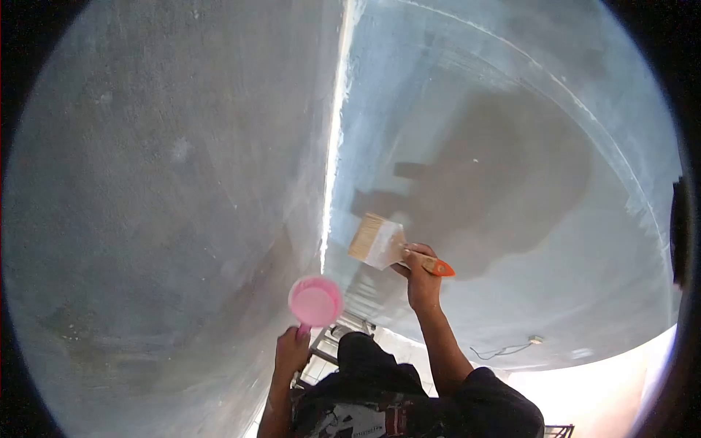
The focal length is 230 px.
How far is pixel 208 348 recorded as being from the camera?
1.328 ft

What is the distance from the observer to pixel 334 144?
0.608 meters

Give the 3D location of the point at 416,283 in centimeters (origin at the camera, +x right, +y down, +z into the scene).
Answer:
(13.2, 9.2, 39.1)

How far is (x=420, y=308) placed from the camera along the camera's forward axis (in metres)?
0.394

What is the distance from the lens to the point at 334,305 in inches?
24.00

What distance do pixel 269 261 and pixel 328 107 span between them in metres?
0.429

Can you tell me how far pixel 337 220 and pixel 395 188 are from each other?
0.359 meters

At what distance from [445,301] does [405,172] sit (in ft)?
2.444

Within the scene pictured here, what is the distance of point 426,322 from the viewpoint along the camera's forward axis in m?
0.386

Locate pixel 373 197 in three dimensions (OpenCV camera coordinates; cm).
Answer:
(9.1, -11.2, 70.7)

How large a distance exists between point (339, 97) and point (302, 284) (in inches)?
19.11

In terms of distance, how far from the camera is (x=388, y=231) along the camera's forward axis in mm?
442

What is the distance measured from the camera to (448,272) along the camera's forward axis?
375mm

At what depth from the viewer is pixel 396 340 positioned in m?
2.132

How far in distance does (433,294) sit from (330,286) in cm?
30.5

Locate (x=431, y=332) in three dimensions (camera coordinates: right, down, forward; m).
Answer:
(0.167, 0.192, 0.379)

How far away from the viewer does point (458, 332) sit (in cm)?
124.9
